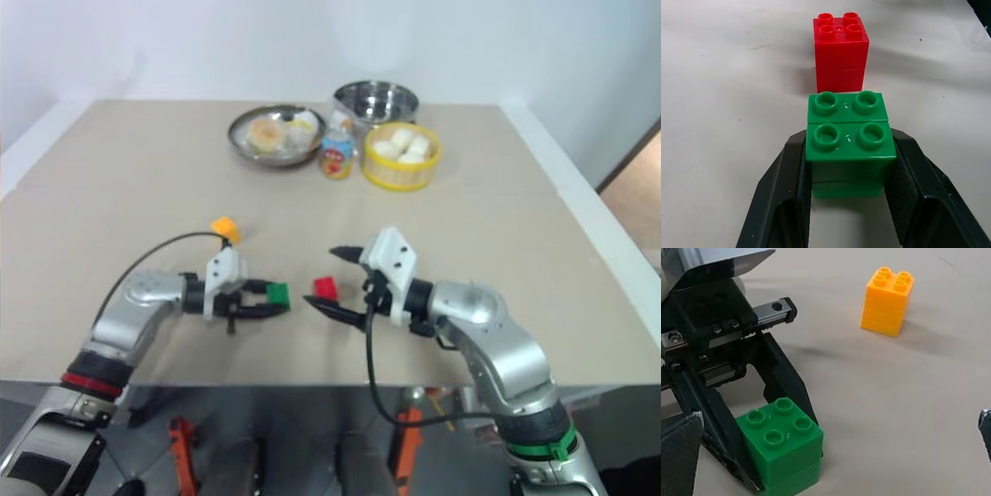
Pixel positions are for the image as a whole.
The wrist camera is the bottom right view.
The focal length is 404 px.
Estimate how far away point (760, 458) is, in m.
0.175
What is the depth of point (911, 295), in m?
0.352
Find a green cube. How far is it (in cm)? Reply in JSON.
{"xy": [780, 448], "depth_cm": 17.6}
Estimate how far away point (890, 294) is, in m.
0.287
